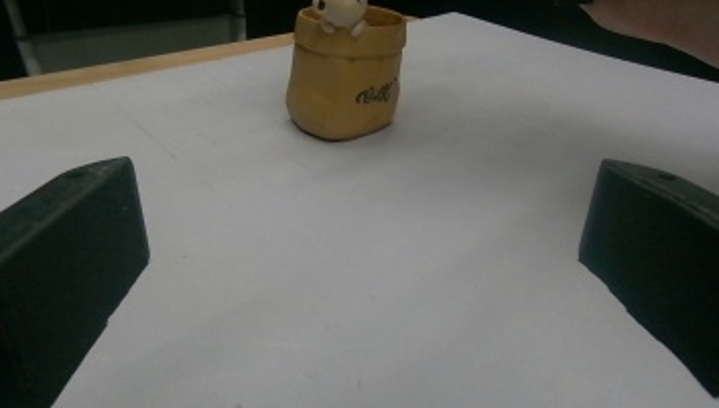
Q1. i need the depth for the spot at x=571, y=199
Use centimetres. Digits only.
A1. 28.0

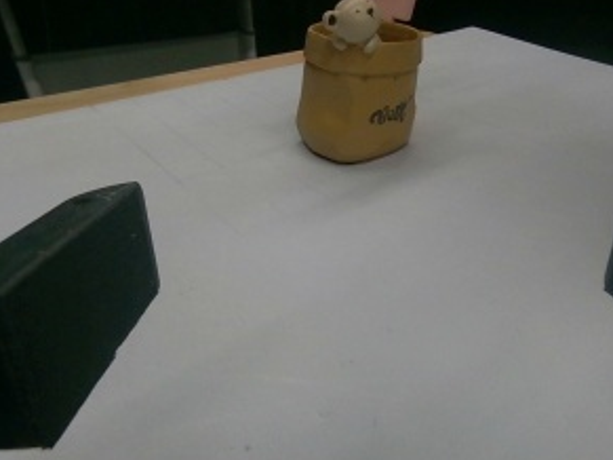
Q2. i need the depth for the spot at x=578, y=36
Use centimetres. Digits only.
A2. 68.5

